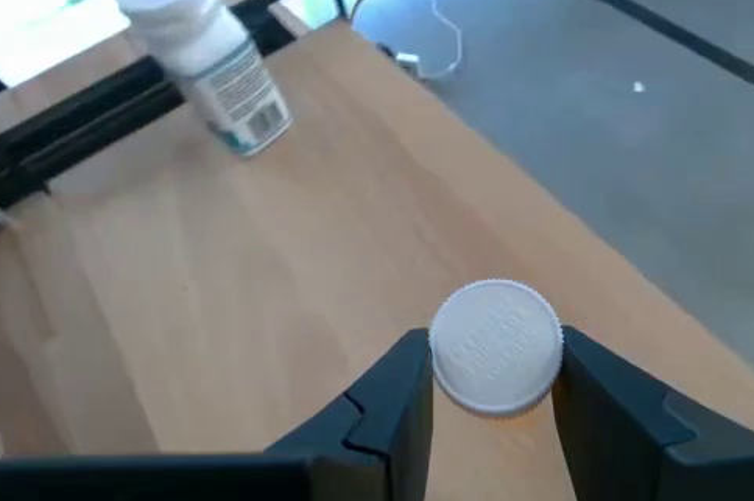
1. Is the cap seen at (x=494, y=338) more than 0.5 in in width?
Yes.
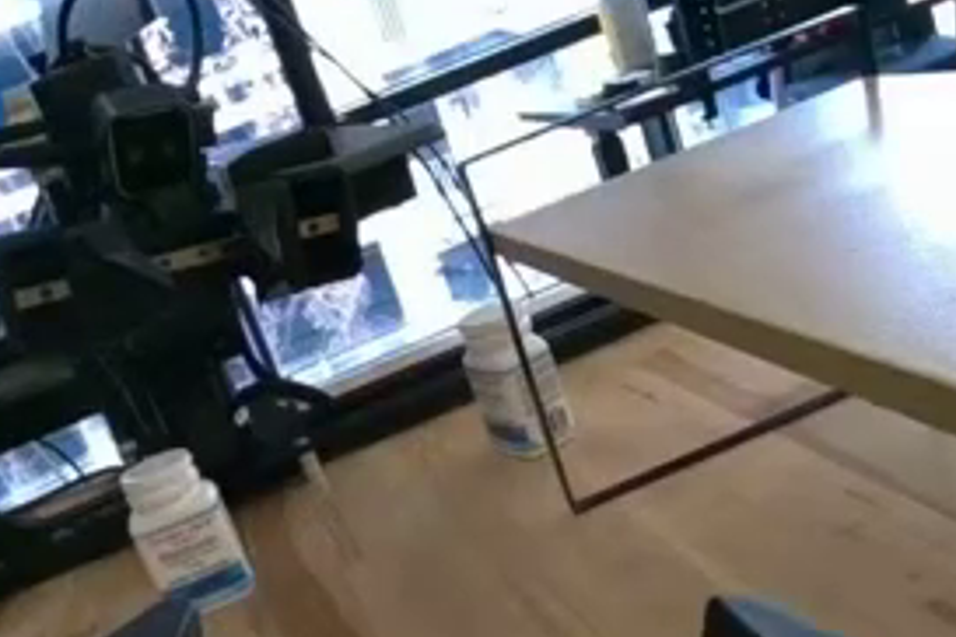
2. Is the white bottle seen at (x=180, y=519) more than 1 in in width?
Yes.
